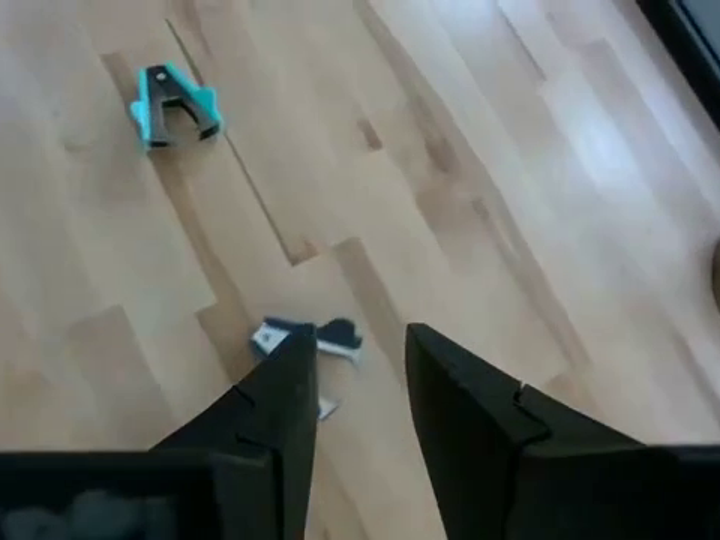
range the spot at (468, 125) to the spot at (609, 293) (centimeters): 15
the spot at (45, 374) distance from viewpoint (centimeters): 22
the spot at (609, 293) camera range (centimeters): 35
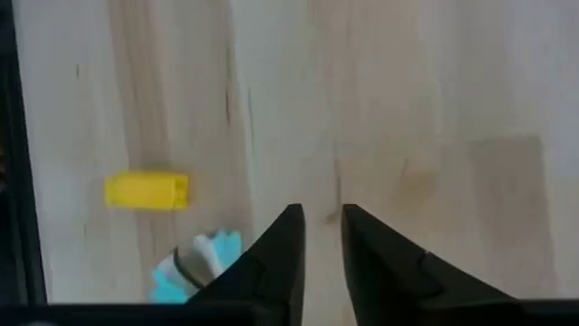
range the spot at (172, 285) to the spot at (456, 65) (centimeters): 17
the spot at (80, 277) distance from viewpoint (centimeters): 23
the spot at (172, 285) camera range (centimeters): 19
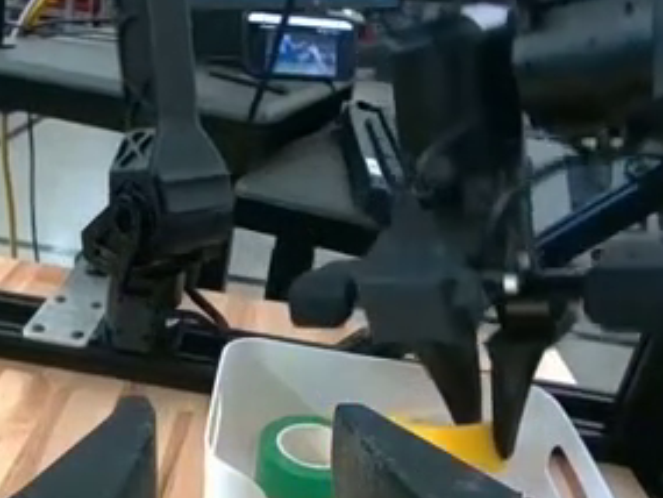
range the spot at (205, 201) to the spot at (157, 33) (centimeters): 11
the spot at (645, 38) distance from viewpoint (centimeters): 32
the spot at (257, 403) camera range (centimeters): 45
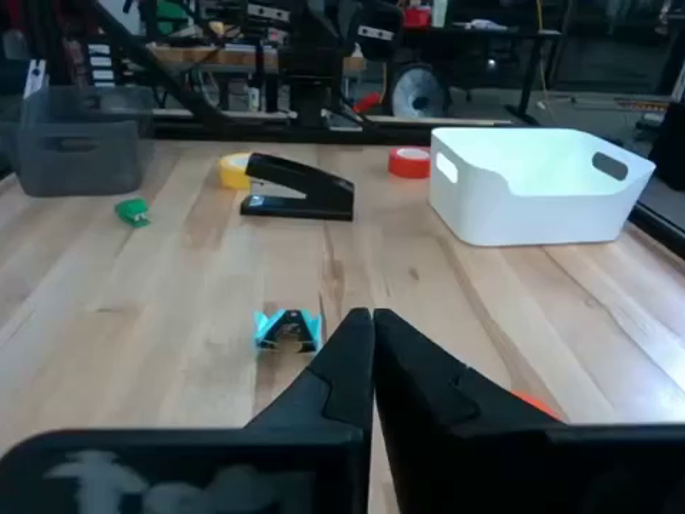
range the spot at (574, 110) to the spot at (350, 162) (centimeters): 479
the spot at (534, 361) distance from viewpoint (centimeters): 32
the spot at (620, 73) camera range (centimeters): 470
